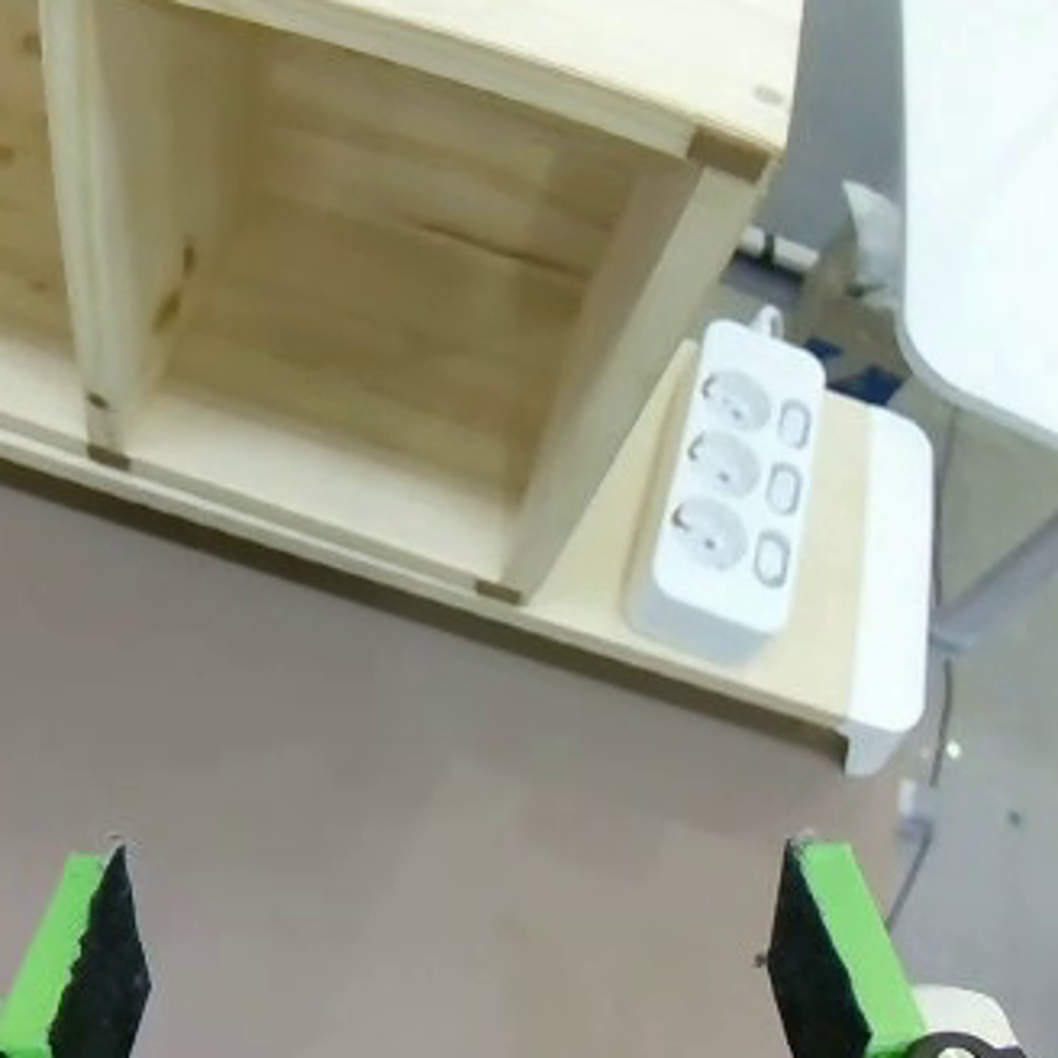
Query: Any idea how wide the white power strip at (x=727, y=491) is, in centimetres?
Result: 6.8
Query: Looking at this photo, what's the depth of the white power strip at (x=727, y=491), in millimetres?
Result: 542
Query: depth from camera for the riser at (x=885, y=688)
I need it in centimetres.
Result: 54.9
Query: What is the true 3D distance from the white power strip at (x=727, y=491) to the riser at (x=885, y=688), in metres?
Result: 0.129
